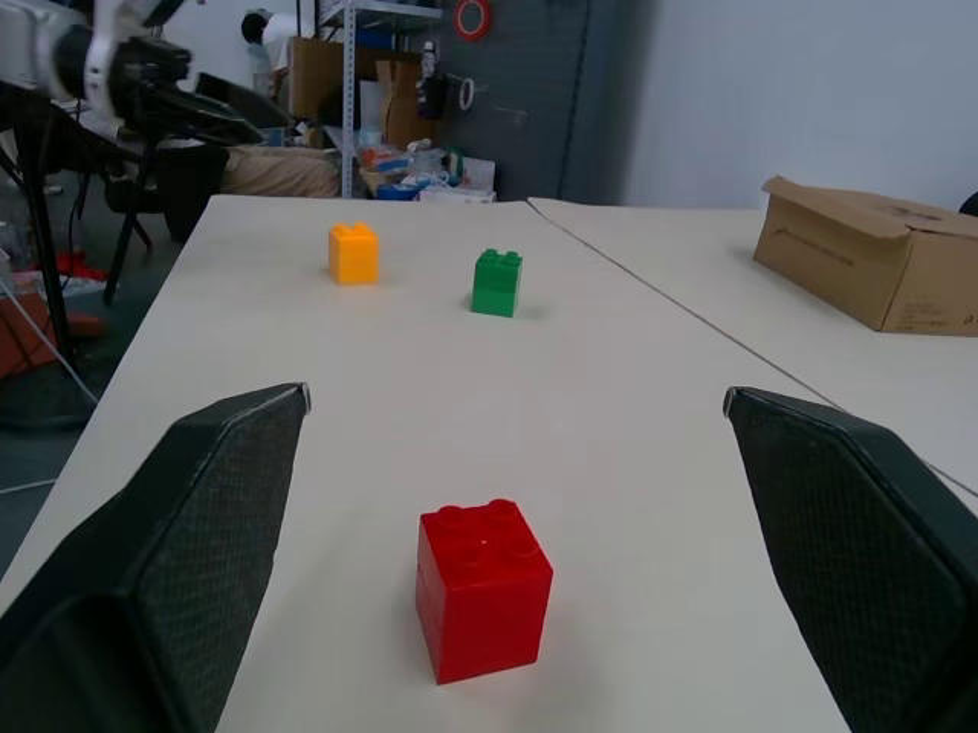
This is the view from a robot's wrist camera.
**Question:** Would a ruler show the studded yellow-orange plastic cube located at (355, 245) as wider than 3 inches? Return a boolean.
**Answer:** False

